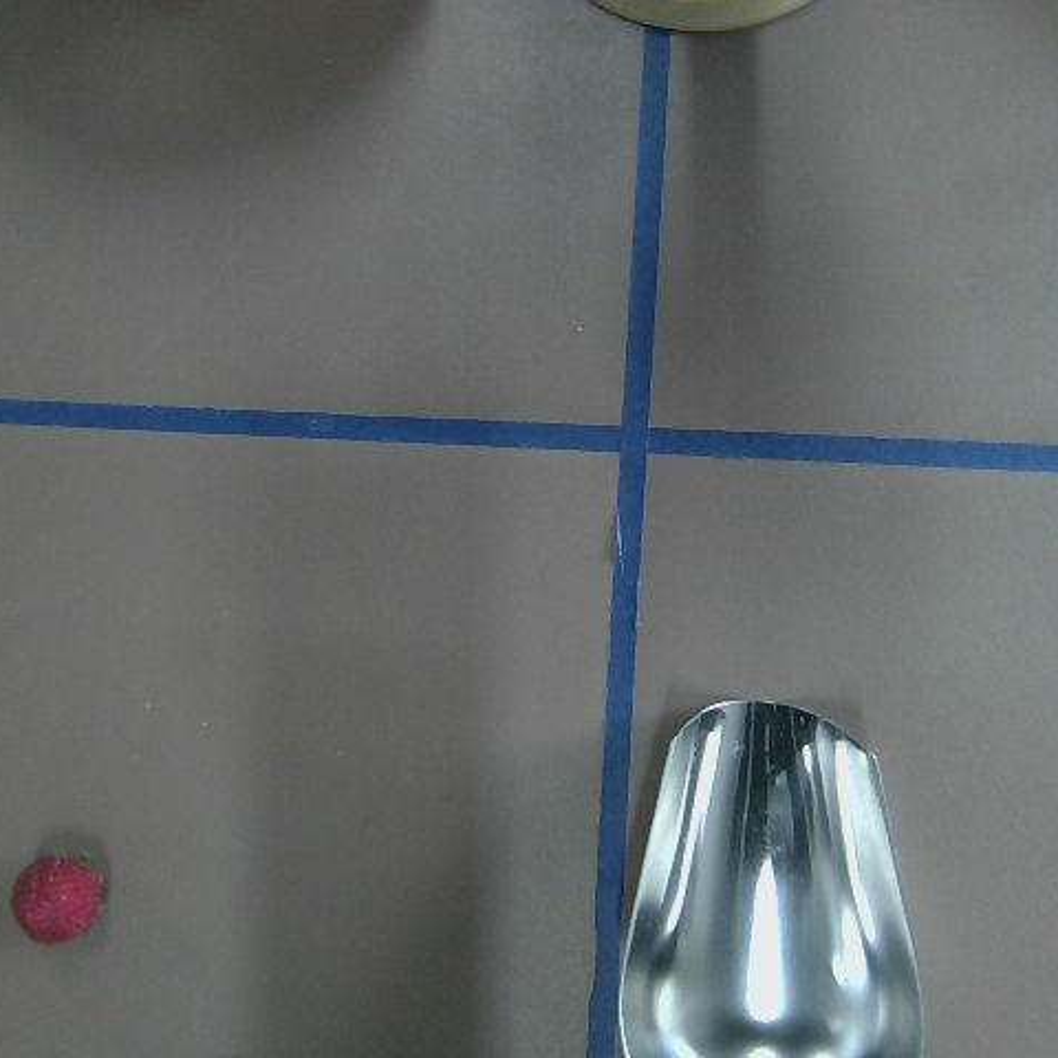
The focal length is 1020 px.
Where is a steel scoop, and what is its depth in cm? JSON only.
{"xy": [770, 948], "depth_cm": 34.6}
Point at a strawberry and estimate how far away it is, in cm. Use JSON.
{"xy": [60, 891], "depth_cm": 37.1}
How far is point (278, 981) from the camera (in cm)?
38.4
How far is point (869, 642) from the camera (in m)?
0.37
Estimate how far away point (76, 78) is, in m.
0.41
